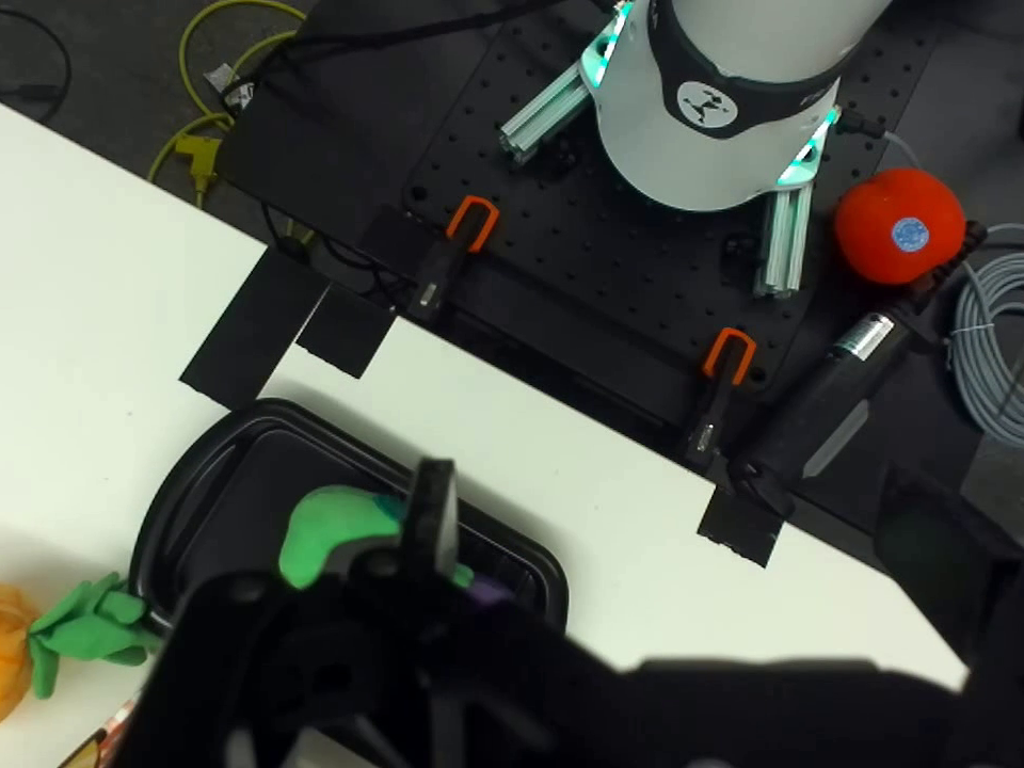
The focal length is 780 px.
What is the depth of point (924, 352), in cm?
58.7
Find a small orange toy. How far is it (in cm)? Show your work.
Location: (899, 214)
Opposite edges: (872, 177), (925, 272)
Apparent size = √((925 − 872)² + (272 − 177)²) = 109 px
Actual size ≈ 7.8 cm
Depth = focal length × actual size / apparent size = 780 × 7.8 / 109 = 55.8 cm
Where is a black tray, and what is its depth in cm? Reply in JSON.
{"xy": [269, 454], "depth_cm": 50.3}
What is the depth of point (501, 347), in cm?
59.2
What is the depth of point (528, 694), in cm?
8.2
